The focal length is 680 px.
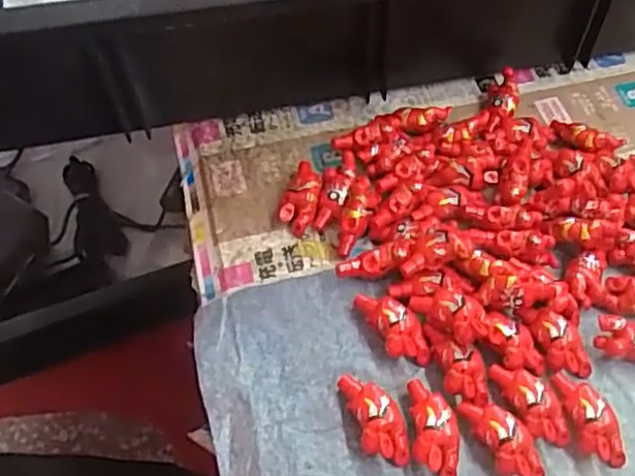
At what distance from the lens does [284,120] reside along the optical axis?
0.396 m

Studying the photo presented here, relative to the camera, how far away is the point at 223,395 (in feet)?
0.990

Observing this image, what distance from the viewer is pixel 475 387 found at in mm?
290

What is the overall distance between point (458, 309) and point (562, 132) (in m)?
0.139

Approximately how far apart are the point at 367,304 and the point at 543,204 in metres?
0.102

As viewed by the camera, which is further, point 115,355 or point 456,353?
point 115,355

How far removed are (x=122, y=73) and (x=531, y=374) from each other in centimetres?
23.5

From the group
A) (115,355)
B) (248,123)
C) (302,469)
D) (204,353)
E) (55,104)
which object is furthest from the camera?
(115,355)

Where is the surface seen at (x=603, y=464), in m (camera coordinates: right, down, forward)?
(0.120, 0.095, 0.275)

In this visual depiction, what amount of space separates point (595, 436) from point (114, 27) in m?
0.265

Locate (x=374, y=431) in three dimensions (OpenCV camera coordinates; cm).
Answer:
(2.4, 7.8, 27.8)

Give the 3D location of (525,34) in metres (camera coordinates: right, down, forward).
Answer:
(0.120, -0.118, 0.381)

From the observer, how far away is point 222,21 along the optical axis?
31.3 centimetres

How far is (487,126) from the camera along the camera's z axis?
37.0 centimetres

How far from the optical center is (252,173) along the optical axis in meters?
0.375

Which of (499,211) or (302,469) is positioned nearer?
(302,469)

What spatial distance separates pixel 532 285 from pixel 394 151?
0.355ft

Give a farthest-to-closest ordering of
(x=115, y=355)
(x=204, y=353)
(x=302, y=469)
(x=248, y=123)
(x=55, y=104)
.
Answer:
(x=115, y=355) > (x=248, y=123) > (x=55, y=104) > (x=204, y=353) > (x=302, y=469)

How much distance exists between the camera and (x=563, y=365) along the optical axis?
29.3cm

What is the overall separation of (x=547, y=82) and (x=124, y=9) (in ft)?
0.794

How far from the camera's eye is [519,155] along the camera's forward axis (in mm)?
340

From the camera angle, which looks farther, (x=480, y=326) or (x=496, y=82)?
(x=496, y=82)

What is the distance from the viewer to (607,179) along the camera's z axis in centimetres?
34.5
